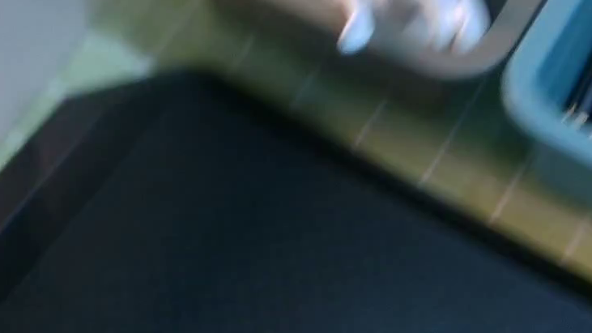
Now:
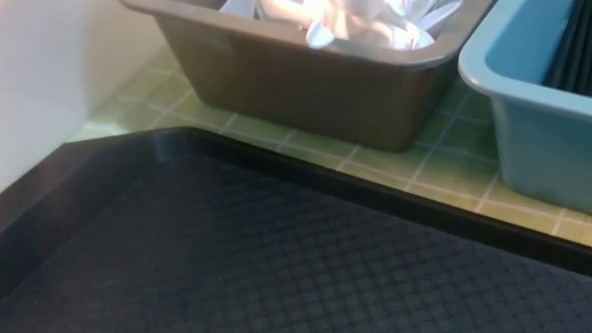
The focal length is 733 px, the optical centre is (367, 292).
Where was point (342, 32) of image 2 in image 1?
[374, 17]
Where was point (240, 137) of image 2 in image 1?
[251, 86]
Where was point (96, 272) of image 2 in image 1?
[105, 257]
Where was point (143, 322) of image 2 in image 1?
[156, 325]
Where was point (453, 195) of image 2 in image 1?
[472, 190]
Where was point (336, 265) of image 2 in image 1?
[348, 270]
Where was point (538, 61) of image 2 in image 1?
[583, 39]
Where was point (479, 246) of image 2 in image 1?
[493, 262]
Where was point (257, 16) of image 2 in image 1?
out of view
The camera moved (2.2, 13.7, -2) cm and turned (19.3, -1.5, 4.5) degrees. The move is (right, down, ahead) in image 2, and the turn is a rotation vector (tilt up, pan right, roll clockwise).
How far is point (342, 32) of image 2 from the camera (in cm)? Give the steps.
Match in image 1: (374, 17)
Lens distortion: small
Without the rotation = (374, 17) rotated by (-19.3, 1.5, -4.5) degrees = (381, 275)
Disparity in y = 275 - 32 = 243 px
Pixels from centre = 275 - 292 = -17 px
Depth = (focal length * move down - pixels from centre * move ahead) / disparity = (733 * 13.7 - (-17) * (-2)) / 243 = (10042.1 - 34) / 243 = 10008.1 / 243 = 41.2 cm
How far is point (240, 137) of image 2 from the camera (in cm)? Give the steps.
Match in image 1: (251, 86)
Lens distortion: small
Without the rotation = (251, 86) rotated by (-19.3, 1.5, -4.5) degrees = (269, 347)
Disparity in y = 347 - 137 = 210 px
Pixels from centre = 347 - 292 = 55 px
Depth = (focal length * move down - pixels from centre * move ahead) / disparity = (733 * 13.7 - 55 * (-2)) / 210 = (10042.1 - (-110)) / 210 = 10152.1 / 210 = 48.3 cm
